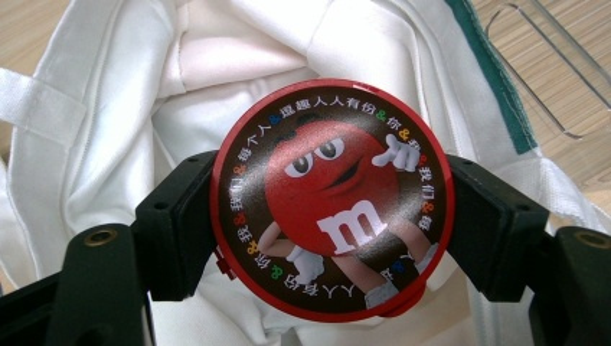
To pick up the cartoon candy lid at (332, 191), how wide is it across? approximately 6.4 cm
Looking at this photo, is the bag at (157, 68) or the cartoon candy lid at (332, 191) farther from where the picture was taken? the bag
